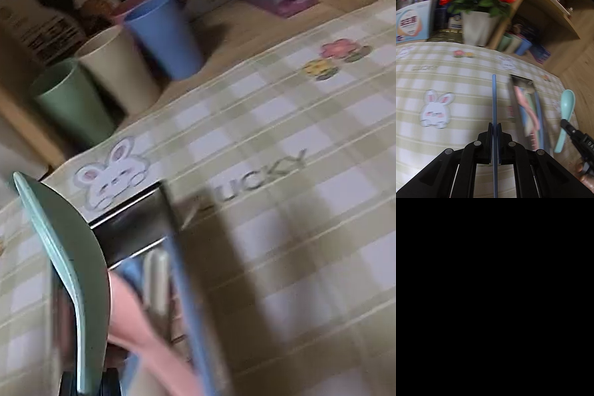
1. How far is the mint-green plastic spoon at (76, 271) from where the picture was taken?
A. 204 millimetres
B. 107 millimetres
B
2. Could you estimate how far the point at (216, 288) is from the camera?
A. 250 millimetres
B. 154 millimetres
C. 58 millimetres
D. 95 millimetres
A
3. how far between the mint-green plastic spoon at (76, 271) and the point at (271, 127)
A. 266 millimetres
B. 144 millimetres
A
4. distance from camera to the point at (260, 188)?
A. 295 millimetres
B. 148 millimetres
A
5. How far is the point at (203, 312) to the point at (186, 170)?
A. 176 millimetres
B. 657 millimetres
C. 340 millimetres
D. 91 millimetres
A
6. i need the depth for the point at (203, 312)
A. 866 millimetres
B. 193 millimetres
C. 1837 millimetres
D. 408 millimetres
B
